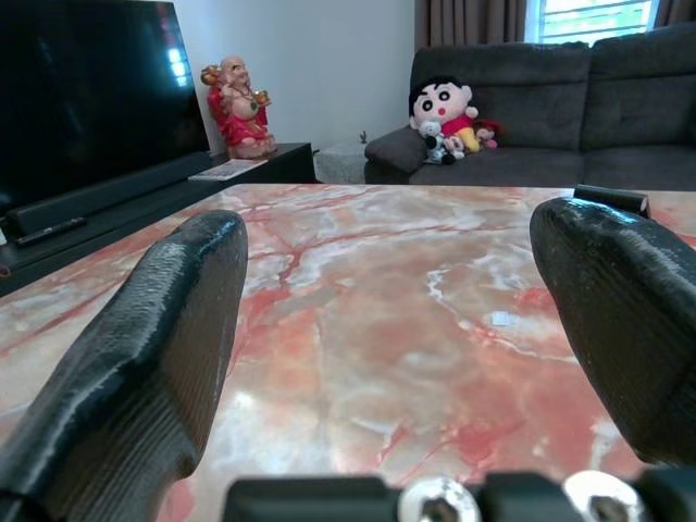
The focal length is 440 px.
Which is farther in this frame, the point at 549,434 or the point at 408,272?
the point at 408,272

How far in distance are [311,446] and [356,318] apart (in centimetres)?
14.7

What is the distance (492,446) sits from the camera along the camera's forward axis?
268 mm

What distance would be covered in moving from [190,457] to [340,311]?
34.9cm

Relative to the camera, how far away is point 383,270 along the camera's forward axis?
19.33 inches

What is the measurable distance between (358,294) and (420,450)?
200 mm

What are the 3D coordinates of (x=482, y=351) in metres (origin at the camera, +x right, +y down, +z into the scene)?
(0.107, 0.075, 0.347)

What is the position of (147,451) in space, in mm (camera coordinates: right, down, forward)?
(-31, 31, 69)

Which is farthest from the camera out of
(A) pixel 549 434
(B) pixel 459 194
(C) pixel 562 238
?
(B) pixel 459 194

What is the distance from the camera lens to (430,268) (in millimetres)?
482

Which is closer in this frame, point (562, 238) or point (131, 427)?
point (131, 427)

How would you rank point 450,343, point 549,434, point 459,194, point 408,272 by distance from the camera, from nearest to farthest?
point 549,434
point 450,343
point 408,272
point 459,194

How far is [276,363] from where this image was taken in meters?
0.365

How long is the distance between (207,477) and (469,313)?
24.7 cm

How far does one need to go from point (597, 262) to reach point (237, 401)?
302mm

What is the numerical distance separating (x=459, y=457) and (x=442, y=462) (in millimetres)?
11

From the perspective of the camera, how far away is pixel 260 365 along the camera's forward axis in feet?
1.196

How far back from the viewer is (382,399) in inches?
12.35

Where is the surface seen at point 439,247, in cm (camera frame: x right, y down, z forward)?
(11.2, -1.1, 52.8)

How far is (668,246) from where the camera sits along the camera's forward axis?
2.65 inches

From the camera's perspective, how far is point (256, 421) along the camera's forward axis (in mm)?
308

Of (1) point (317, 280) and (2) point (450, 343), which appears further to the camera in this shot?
(1) point (317, 280)

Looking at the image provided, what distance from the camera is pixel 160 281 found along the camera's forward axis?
0.066 meters
